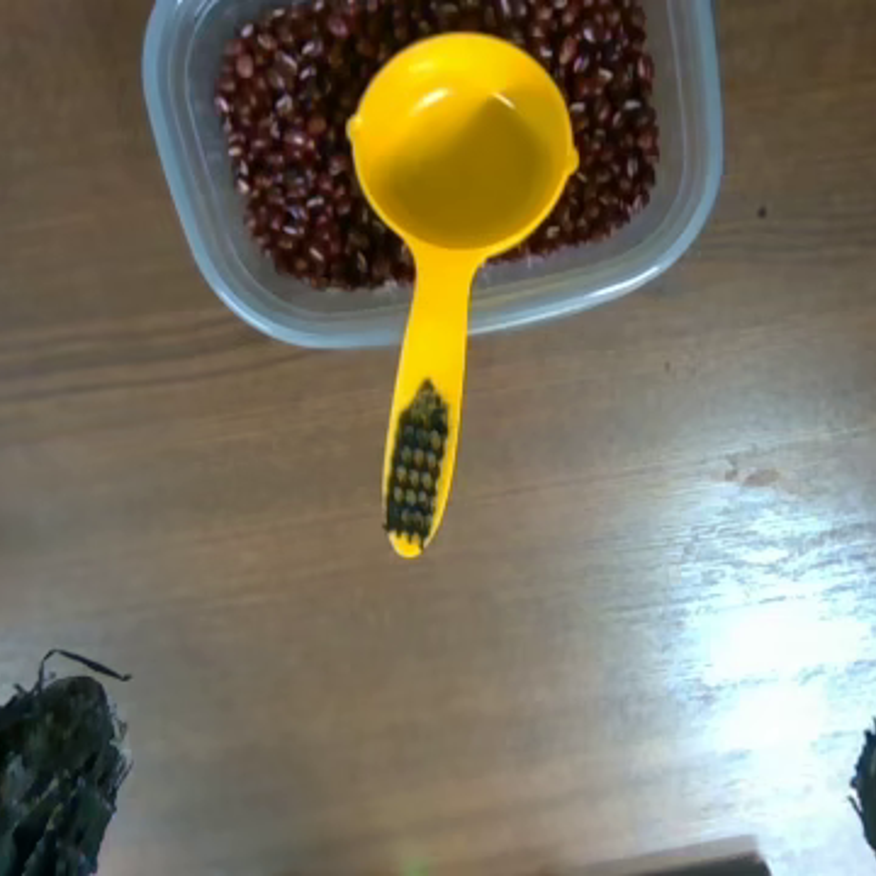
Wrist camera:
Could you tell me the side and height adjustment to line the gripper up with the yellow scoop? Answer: Left 0.5 inches and up 2.3 inches.
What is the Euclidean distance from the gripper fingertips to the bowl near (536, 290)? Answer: 7.0 inches.
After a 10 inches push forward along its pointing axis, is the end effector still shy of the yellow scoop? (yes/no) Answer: No.
